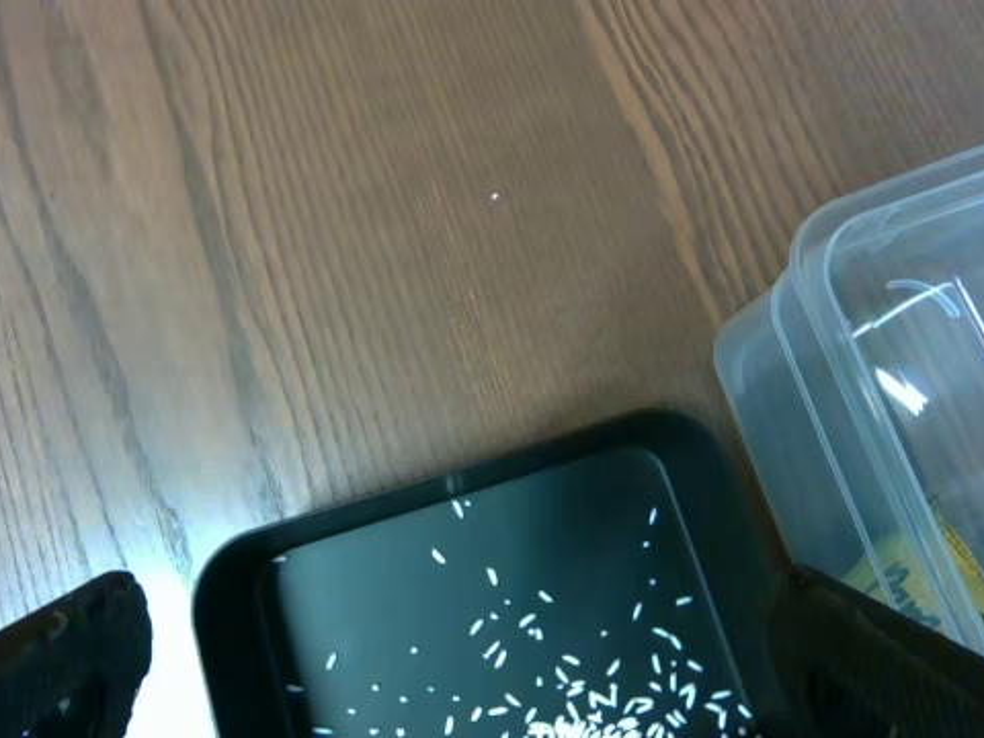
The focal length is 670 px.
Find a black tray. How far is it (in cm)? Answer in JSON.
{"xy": [331, 585], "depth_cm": 25.7}
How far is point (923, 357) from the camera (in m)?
0.271
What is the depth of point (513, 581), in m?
0.257
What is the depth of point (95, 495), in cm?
26.6
